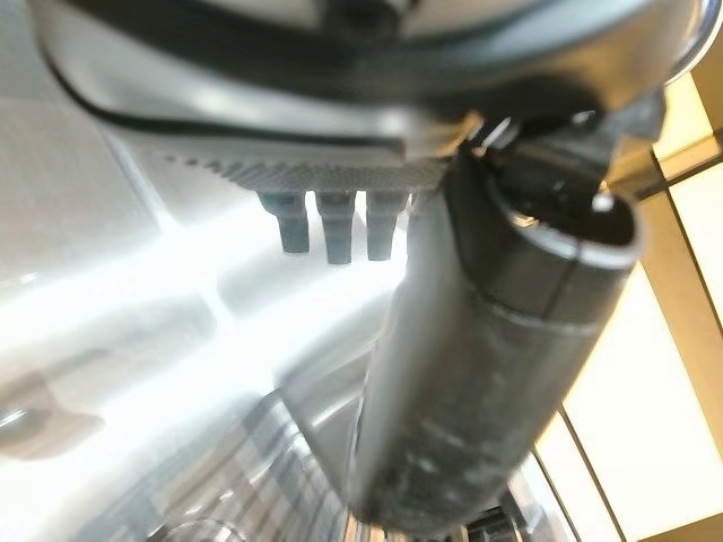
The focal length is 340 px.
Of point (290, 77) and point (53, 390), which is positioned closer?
point (290, 77)

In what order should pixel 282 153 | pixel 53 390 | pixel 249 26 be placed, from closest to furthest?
pixel 249 26 → pixel 282 153 → pixel 53 390

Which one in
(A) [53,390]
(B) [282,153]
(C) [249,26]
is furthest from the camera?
(A) [53,390]

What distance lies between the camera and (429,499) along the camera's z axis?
0.069 meters

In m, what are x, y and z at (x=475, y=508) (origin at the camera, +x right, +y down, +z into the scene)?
(0.021, 0.047, 0.072)

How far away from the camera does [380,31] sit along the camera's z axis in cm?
4.2

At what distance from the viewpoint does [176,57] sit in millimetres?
44

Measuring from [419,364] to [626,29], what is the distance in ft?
0.174

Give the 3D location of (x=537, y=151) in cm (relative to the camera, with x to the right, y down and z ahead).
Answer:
(2.3, -2.0, 5.0)

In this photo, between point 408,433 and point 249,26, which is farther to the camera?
point 408,433

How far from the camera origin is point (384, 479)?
72 millimetres

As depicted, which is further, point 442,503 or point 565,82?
point 442,503

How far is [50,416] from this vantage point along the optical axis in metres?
0.209

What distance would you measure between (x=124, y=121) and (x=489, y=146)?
0.057 m

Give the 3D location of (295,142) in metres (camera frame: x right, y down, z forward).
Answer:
(-0.014, -0.024, 0.057)

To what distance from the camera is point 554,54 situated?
4.2 cm

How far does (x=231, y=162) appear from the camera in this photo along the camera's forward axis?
67 mm

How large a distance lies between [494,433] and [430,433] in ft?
0.036

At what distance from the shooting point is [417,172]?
0.073 metres

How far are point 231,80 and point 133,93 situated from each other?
0.015m

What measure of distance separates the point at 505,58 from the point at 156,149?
0.191ft

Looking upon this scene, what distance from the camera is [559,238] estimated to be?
4.5cm
